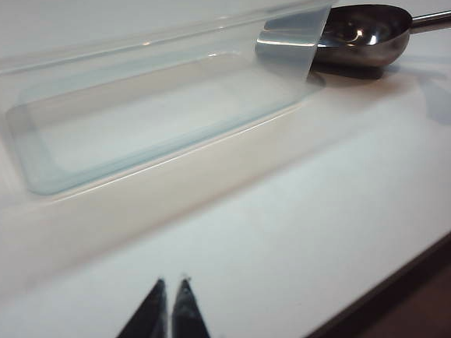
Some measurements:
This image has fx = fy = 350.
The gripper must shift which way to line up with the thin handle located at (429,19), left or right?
Right.
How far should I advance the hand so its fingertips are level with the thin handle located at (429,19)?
35.4 centimetres.
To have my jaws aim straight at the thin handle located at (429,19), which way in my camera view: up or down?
Up.
